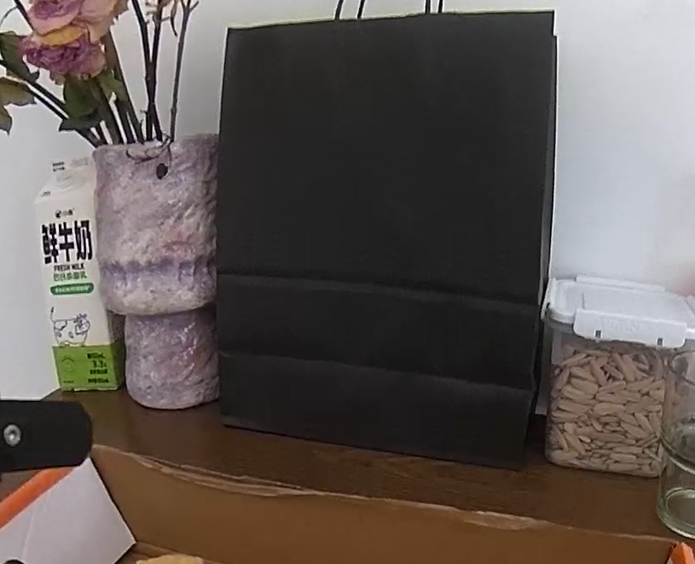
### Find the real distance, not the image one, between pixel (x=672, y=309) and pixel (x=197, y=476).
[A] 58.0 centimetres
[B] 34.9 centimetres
B

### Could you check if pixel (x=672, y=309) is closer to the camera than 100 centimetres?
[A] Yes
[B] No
A

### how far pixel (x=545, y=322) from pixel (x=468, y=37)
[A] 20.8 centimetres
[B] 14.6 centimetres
A

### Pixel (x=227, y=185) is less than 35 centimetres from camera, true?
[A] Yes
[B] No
B

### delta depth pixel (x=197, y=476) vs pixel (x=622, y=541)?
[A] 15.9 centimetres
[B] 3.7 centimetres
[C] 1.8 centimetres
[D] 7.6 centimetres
D

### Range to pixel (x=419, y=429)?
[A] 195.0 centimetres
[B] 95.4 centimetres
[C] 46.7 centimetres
C

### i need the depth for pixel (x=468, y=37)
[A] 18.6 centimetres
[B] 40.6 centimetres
B

